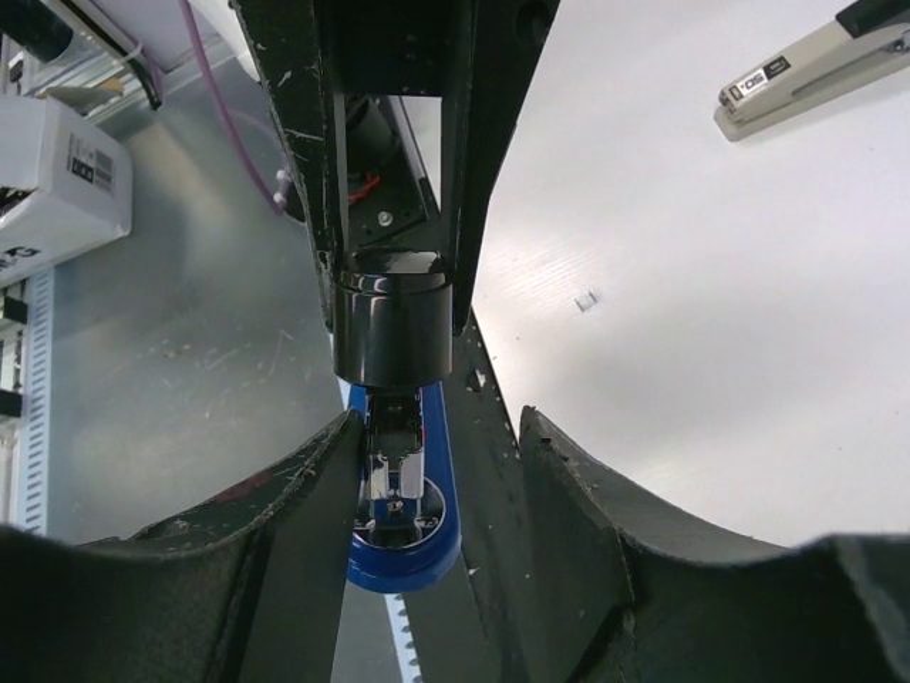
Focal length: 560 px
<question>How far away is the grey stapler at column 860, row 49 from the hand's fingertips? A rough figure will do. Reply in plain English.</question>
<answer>The grey stapler is 17 inches away.</answer>
